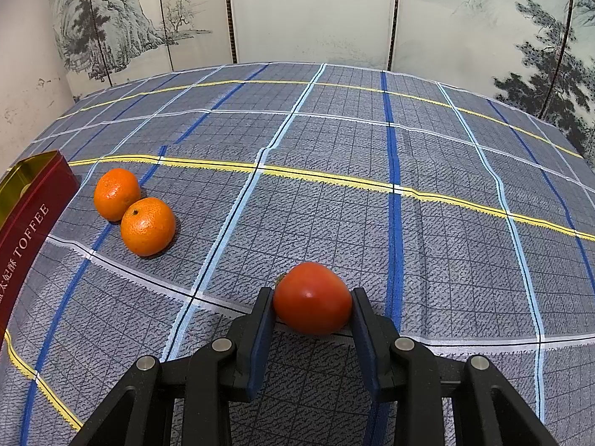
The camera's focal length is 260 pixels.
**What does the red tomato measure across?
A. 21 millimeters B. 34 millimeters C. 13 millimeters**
B

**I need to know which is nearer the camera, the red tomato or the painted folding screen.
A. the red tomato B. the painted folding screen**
A

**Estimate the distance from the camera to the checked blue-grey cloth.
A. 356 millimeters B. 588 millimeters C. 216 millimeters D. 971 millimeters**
C

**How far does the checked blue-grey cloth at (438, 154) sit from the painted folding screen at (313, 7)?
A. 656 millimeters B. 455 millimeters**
A

